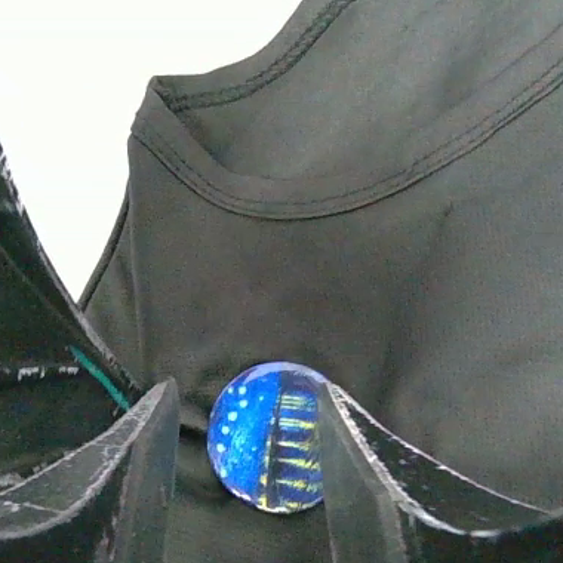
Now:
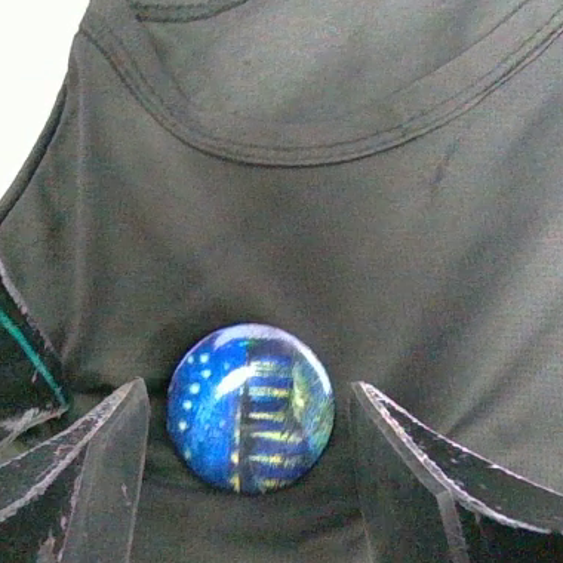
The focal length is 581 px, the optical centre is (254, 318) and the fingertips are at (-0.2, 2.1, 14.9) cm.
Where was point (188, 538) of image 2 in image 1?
[226, 552]
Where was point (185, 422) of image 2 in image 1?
[223, 445]
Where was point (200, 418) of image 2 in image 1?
[236, 442]
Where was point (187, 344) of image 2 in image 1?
[229, 378]
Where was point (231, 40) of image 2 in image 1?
[265, 113]
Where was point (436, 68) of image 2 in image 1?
[445, 112]
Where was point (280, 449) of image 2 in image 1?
[304, 475]
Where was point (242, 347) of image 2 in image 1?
[275, 382]
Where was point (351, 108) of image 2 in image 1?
[364, 160]
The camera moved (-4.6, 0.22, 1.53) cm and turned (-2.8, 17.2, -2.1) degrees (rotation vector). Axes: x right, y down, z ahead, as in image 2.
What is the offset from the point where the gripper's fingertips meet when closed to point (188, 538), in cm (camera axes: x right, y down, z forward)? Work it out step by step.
Match in image 1: (226, 552)
Lens distortion: small
Without the rotation = (226, 552) rotated by (2.8, -17.2, 2.1) degrees = (37, 529)
Disparity in x = 37 − 188 = -151 px
Pixels from centre = 37 − 254 = -217 px
Depth = (focal length × move right − pixels from centre × move ahead) / disparity = (581 × (-4.6) − (-217) × 1.53) / (-151) = (-2672.6 − (-332.01)) / (-151) = -2340.59 / (-151) = 15.5 cm
Right of the camera = (x − centre x) × depth / focal length = (188 − 254) × 15.5 / 581 = -1.8 cm
Down from the camera = (y − centre y) × depth / focal length = (538 − 318) × 15.5 / 581 = 5.9 cm
Offset = (right, down, depth) − fingertips = (-1.8, 5.9, 15.5) − (-0.2, 2.1, 14.9) = (-1.6, 3.8, 0.6) cm
Between the fingers? no
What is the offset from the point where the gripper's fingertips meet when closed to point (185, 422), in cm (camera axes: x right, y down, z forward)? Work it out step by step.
Match in image 1: (223, 445)
Lens distortion: small
Without the rotation = (223, 445) rotated by (2.8, -17.2, 2.1) degrees = (36, 418)
Disparity in x = 36 − 185 = -149 px
Pixels from centre = 36 − 254 = -218 px
Depth = (focal length × move right − pixels from centre × move ahead) / disparity = (581 × (-4.6) − (-218) × 1.53) / (-149) = (-2672.6 − (-333.54)) / (-149) = -2339.06 / (-149) = 15.7 cm
Right of the camera = (x − centre x) × depth / focal length = (185 − 254) × 15.7 / 581 = -1.9 cm
Down from the camera = (y − centre y) × depth / focal length = (422 − 318) × 15.7 / 581 = 2.8 cm
Offset = (right, down, depth) − fingertips = (-1.9, 2.8, 15.7) − (-0.2, 2.1, 14.9) = (-1.7, 0.7, 0.8) cm
Between the fingers? maybe
